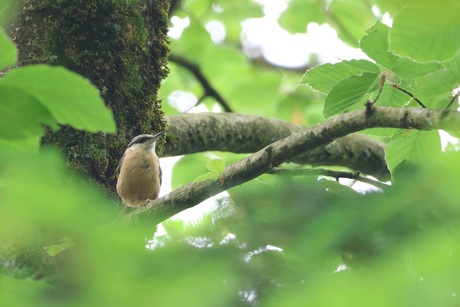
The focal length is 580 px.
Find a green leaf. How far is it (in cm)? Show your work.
Pixel: (392, 60)
Opposite edges: (365, 36), (423, 74)
Size in pixels = √((423 − 365)² + (74 − 36)²) = 69 px
Actual size ≈ 8.0 cm
Distance = focal length × actual size ÷ size in pixels = 580 × 8.0 ÷ 69 = 67.2 cm
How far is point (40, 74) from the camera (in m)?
0.518
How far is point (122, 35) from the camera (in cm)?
92.1
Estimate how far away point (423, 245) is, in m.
0.483
